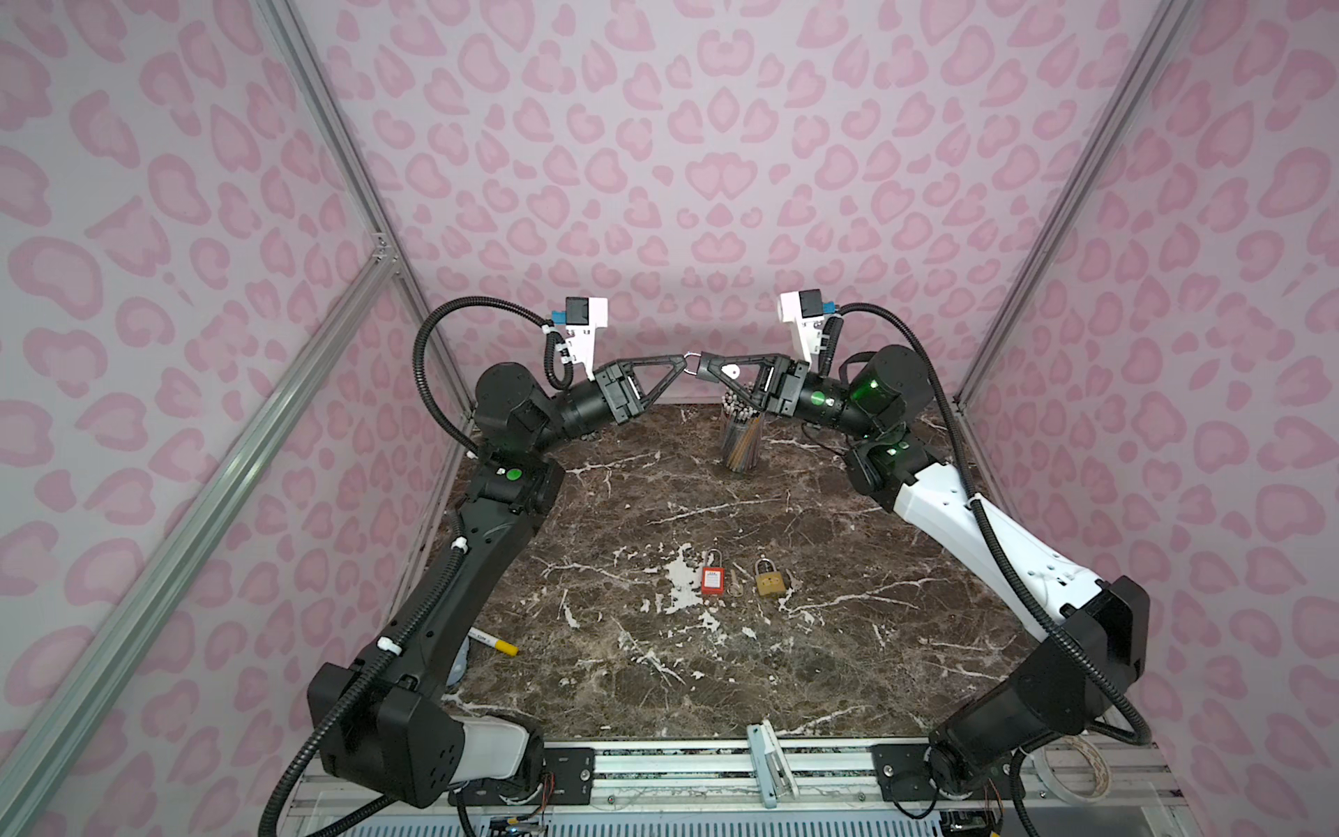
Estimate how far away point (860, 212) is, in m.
0.932
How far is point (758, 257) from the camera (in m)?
0.994
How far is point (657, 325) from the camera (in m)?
1.110
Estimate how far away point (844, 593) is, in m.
0.929
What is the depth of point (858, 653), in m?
0.860
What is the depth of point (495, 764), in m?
0.596
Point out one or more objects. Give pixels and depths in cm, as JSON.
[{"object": "red safety padlock", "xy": [714, 580], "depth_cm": 92.5}, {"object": "brass padlock", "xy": [770, 582], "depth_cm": 92.9}, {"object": "aluminium clamp bracket", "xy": [773, 776], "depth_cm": 72.7}, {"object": "aluminium base rail", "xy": [697, 787], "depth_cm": 74.4}]
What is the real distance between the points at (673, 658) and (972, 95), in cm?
99.5
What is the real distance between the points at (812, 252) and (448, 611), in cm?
86.8
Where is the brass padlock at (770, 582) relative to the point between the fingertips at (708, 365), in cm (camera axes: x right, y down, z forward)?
12.3, 33.5, 33.0
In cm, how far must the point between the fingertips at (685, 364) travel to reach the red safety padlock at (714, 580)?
46.6
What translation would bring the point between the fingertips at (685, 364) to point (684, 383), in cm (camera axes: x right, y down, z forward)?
-0.2, 2.1, 0.3
